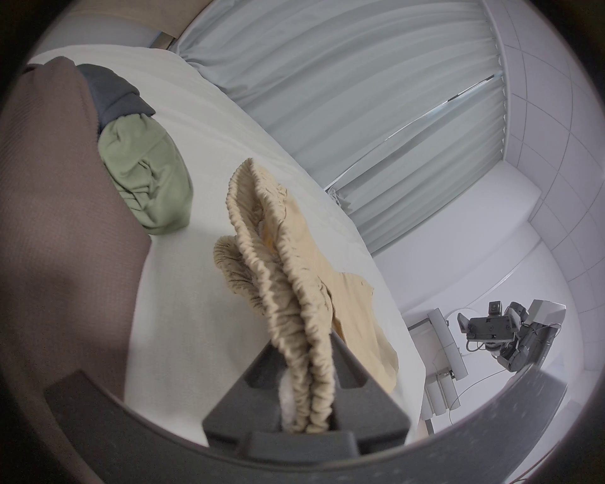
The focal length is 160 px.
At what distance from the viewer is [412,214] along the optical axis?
171.8 cm

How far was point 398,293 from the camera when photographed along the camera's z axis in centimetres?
183.9

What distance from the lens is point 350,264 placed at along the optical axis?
0.564 meters

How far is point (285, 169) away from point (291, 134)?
1.768 ft

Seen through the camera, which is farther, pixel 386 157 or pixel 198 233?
pixel 386 157

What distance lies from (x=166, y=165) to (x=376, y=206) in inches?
68.68

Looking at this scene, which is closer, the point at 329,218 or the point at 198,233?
the point at 198,233

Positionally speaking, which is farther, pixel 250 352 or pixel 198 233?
pixel 198 233

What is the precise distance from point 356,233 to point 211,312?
52.50 inches

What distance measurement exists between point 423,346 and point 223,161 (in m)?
2.926

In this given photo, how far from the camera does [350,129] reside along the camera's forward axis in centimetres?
97.1

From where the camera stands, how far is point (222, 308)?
0.438 feet

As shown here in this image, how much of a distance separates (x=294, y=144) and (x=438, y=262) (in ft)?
6.706

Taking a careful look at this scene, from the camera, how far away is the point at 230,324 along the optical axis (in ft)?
0.427

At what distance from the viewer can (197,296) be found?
0.392ft

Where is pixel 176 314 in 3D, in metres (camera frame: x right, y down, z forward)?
(-0.094, 0.055, 0.098)

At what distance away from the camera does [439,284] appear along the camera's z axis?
5.274 feet

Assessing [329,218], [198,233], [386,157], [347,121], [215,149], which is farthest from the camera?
[386,157]

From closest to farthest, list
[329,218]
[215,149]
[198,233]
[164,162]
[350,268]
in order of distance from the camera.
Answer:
[164,162] < [198,233] < [215,149] < [350,268] < [329,218]

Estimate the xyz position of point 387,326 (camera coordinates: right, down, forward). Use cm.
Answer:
(29.3, 29.3, 48.9)

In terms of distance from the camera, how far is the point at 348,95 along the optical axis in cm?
78.5

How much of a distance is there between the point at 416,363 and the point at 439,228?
1791 mm

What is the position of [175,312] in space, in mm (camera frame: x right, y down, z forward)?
(-96, 53, 98)
